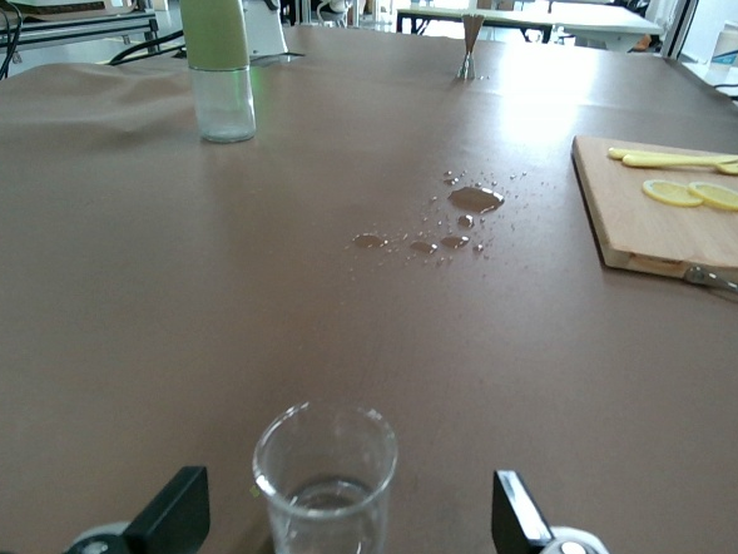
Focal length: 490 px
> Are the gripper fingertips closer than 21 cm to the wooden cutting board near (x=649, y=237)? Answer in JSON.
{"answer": false}
